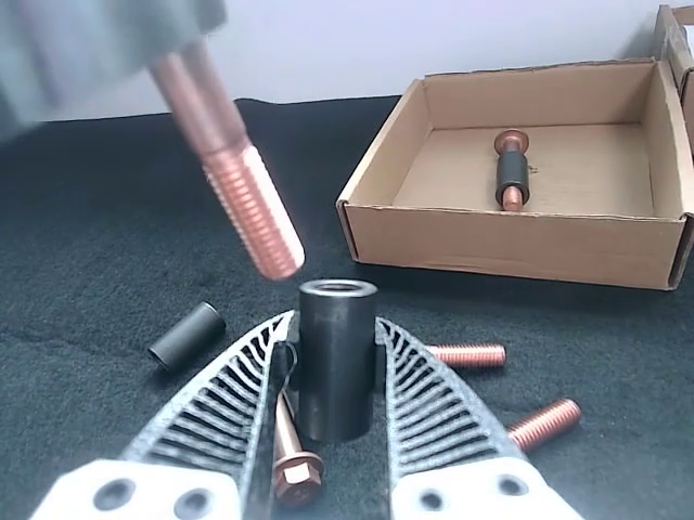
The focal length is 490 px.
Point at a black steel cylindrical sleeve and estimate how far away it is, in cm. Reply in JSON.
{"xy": [336, 308], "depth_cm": 11.7}
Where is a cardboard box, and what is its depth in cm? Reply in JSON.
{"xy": [603, 219], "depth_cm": 21.3}
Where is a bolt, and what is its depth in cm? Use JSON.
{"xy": [553, 419], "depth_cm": 17.8}
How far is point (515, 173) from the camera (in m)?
0.283
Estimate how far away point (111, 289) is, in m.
0.329
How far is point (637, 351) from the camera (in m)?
0.195
